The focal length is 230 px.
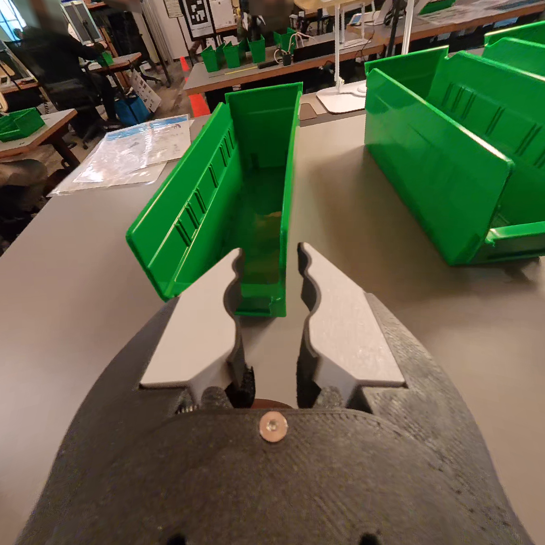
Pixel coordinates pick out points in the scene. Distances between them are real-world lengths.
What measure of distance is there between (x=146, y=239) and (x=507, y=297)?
0.286 m

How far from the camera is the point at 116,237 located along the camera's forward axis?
32.1 centimetres

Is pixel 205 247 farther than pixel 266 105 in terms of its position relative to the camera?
No

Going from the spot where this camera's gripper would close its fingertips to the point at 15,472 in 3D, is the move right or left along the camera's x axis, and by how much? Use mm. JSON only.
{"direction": "left", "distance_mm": 186}

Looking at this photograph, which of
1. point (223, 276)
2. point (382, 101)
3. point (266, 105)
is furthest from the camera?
point (266, 105)

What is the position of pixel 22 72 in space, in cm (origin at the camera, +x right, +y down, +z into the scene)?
(-309.6, -248.4, 283.6)

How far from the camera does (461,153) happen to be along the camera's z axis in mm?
168

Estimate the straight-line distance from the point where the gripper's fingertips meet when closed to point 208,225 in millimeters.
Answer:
115

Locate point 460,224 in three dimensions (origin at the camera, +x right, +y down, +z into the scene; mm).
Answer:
(150, -38, 182)

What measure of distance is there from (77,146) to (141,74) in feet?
7.619

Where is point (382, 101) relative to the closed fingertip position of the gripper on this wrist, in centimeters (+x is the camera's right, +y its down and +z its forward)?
(13.2, -19.0, 12.3)

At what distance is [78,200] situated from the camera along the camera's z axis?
40.2cm

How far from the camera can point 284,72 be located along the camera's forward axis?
4.440 feet

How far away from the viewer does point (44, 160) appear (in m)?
2.747

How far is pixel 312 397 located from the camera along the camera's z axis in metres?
0.166

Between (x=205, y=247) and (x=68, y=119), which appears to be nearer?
(x=205, y=247)

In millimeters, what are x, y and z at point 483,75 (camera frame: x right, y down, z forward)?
(226, -210, 244)

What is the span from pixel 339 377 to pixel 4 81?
17.029ft

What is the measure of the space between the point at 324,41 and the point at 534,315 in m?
1.939

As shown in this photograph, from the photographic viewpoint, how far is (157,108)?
3771 millimetres

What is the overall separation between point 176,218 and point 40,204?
2.456 meters

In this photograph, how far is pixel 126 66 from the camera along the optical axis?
9.829ft

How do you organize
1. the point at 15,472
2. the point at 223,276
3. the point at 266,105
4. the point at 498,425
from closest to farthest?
the point at 223,276
the point at 498,425
the point at 15,472
the point at 266,105

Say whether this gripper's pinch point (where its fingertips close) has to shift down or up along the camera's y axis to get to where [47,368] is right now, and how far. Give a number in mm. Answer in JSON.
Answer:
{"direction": "down", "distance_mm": 105}

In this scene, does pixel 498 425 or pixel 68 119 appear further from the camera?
pixel 68 119

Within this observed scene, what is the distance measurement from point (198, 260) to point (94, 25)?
401.5 cm

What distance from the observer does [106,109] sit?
313.1 cm
